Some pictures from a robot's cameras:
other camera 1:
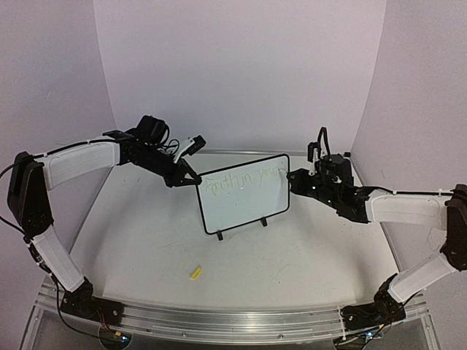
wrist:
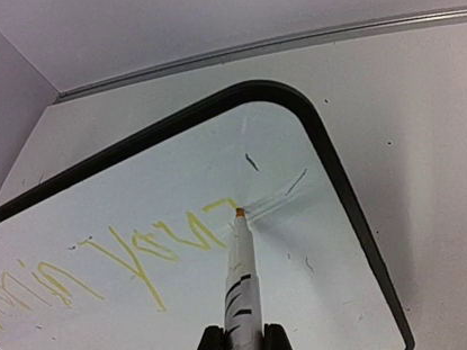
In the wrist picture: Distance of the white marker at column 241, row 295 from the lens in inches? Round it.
Around 4 in
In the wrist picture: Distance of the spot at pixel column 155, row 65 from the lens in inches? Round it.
Around 26 in
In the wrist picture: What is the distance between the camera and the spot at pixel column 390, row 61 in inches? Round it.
Around 16 in
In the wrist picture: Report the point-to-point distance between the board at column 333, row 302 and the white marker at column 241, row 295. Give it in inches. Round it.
Around 4 in
